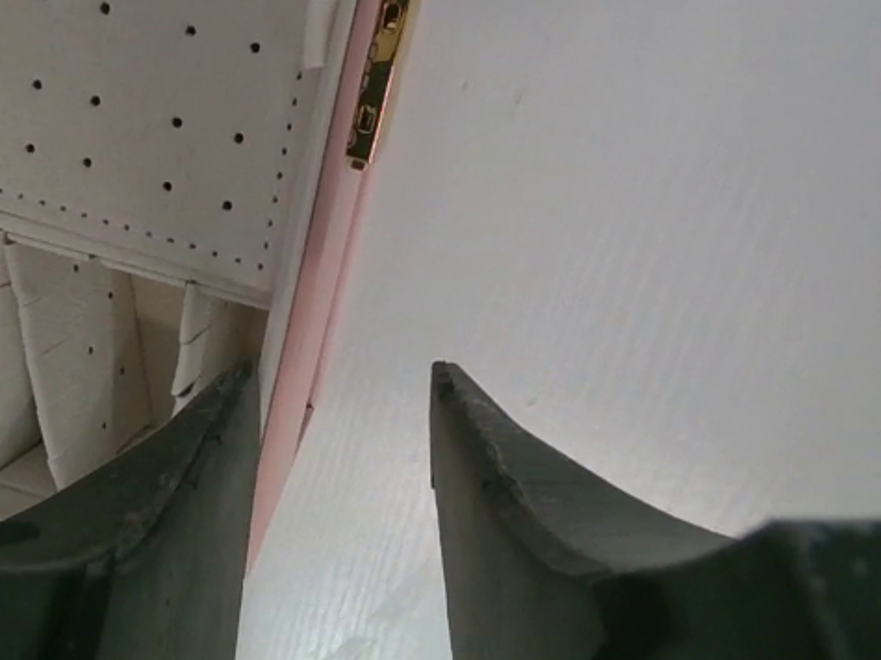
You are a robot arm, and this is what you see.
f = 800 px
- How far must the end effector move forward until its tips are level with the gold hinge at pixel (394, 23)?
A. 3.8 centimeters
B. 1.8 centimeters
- A
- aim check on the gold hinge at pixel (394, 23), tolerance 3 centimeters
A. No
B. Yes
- A
